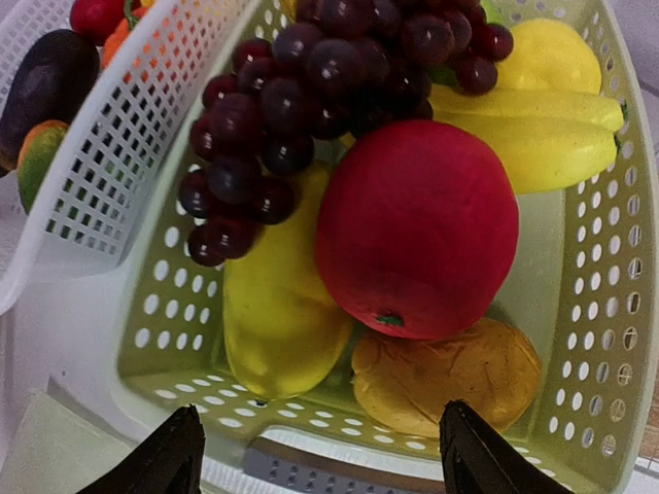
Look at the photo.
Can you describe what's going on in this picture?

A gripper with two black fingertips is positioned over a pale green plastic basket of what look like toy fruits and vegetables. The basket holds a bunch of dark grapes, a large round red item, some yellow pieces and a brownish-orange one. Part of a white basket with more produce is visible at the upper left.

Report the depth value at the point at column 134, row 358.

About 12.7cm

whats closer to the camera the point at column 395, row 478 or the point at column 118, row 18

The point at column 395, row 478

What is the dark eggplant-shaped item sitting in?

The white basket.

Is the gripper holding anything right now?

No, it isn't holding anything.

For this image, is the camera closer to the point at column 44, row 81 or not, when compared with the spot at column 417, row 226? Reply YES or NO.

NO

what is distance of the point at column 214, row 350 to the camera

About 17.8cm

